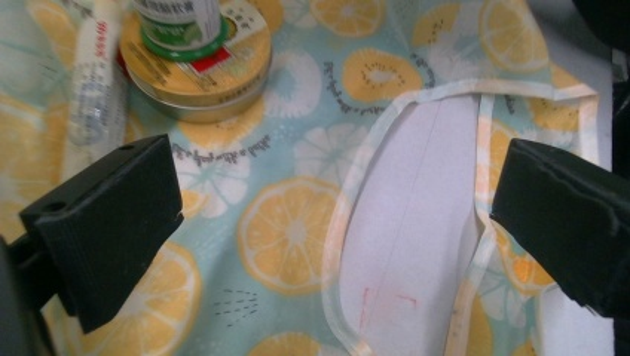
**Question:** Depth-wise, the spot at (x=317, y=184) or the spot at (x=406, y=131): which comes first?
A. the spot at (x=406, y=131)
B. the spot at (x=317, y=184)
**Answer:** B.

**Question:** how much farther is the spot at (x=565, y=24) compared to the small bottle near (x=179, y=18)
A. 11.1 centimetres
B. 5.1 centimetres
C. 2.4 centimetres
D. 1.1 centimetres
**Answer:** A.

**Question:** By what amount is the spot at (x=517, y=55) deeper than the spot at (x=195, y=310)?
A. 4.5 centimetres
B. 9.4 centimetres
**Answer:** A.

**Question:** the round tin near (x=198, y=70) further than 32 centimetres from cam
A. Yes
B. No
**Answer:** B.

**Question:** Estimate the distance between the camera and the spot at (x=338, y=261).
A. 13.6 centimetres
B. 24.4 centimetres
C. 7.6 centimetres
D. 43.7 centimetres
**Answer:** A.

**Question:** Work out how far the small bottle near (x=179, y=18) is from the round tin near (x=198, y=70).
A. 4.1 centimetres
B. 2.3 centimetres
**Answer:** B.

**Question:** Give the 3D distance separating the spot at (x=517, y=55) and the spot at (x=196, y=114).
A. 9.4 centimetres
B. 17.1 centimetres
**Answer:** B.

